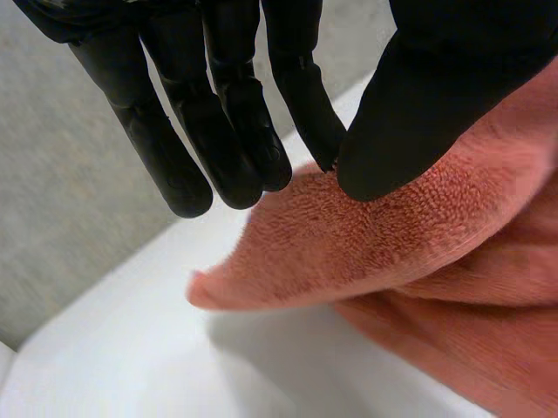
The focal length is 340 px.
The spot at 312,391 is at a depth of 21.8 centimeters.
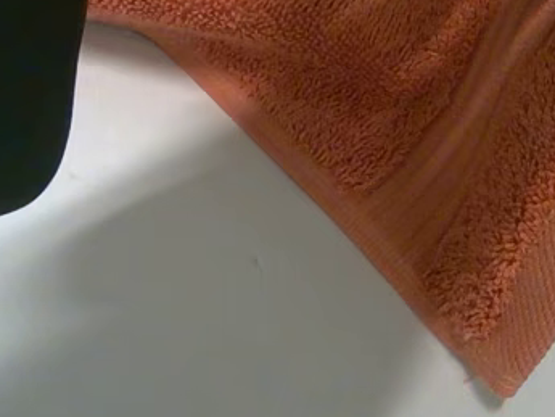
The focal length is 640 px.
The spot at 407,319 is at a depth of 17.2 centimeters.
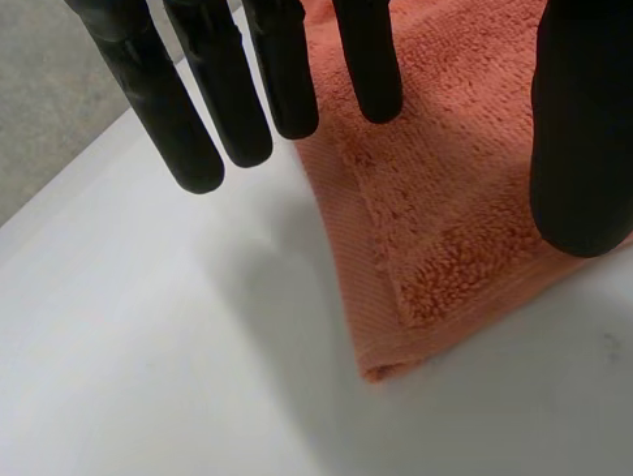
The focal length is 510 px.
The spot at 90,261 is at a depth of 29.3 centimeters.
